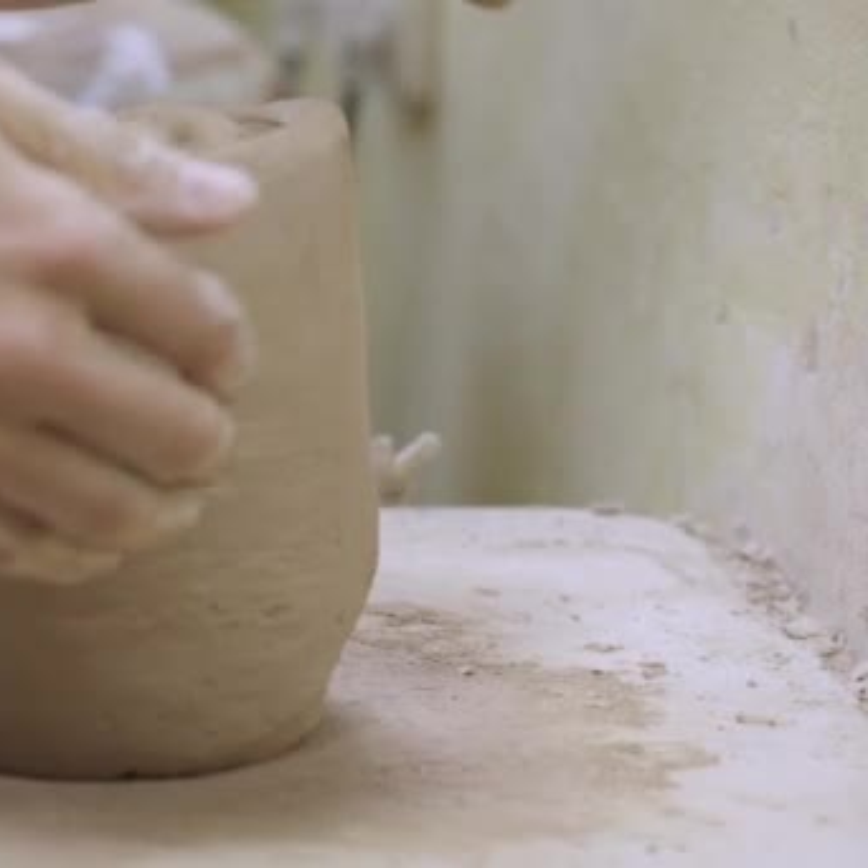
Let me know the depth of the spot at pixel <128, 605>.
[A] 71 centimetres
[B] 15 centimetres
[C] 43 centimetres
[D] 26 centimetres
[A]
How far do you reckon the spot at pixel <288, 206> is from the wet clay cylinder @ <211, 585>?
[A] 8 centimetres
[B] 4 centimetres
[A]
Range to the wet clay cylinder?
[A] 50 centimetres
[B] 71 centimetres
[B]
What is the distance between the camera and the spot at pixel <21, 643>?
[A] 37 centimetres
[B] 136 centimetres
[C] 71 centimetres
[C]
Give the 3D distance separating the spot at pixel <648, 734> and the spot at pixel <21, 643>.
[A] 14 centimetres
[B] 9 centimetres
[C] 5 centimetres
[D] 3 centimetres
[A]
